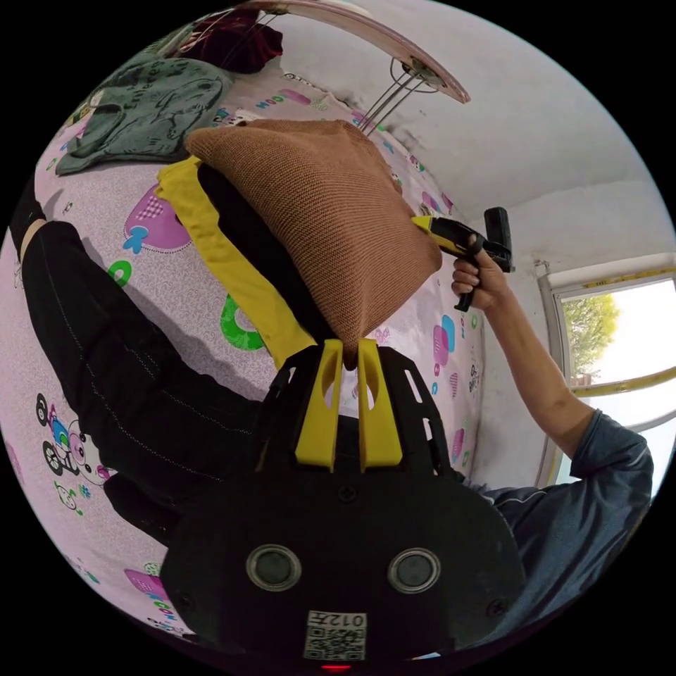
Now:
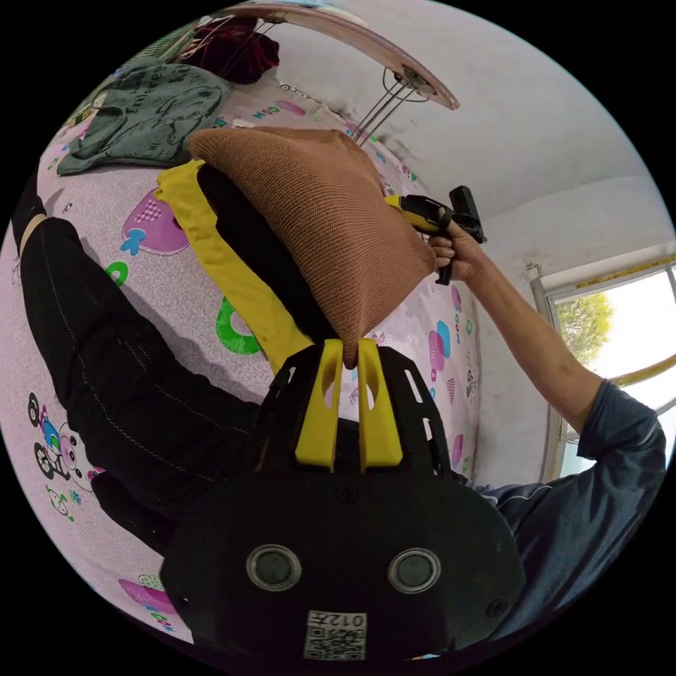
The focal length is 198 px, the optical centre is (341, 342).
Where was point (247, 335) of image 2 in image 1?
[251, 331]
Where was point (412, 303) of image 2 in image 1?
[418, 298]
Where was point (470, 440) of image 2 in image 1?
[470, 435]
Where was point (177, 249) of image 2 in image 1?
[180, 246]
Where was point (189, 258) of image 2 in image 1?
[192, 255]
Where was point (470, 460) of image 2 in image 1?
[470, 454]
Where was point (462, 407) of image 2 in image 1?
[465, 402]
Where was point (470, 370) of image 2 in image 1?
[474, 365]
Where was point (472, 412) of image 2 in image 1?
[474, 407]
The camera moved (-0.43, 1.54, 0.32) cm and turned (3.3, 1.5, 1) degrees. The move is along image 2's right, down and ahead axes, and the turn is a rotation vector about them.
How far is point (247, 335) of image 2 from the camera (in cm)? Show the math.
Same point in image 1: (251, 331)
Lens distortion: small
With the camera's turn undone = (251, 331) rotated by (-3.3, -1.5, -1) degrees = (245, 344)
Shift in y = 344 − 335 = 9 px, too small to triangulate
Estimated depth ≈ 33.8 cm
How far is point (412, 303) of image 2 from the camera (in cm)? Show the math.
Same point in image 1: (418, 298)
Lens distortion: small
With the camera's turn undone = (418, 298) rotated by (-3.3, -1.5, -1) degrees = (411, 309)
Shift in y = 309 − 303 = 6 px, too small to triangulate
Estimated depth ≈ 74.4 cm
